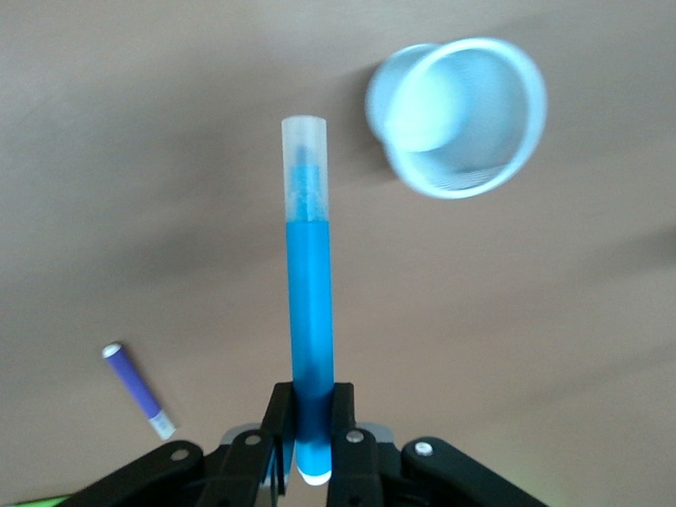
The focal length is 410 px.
**What is the true 3D distance from the light blue cup at (457, 117) to the point at (94, 161)? Measure in centimetres. Tell me briefly.**
It comes to 29.2 centimeters.

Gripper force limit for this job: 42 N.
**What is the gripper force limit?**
42 N

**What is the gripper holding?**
The gripper is holding a bright blue marker with a clear cap.

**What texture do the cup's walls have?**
A fine mesh or grid

**Tell me the distance from the camera to the blue marker at (308, 286). Measure in centimetres. Tell me briefly.**
Roughly 13.7 centimeters.

**How far from the camera would you say the point at (150, 415) is? Measure in centimetres. Tell me briefly.**
I'd say 43.8 centimeters.

**Is the separation between the light blue cup at (457, 117) and the camera under 70 centimeters?**
Yes

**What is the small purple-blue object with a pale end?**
A marker

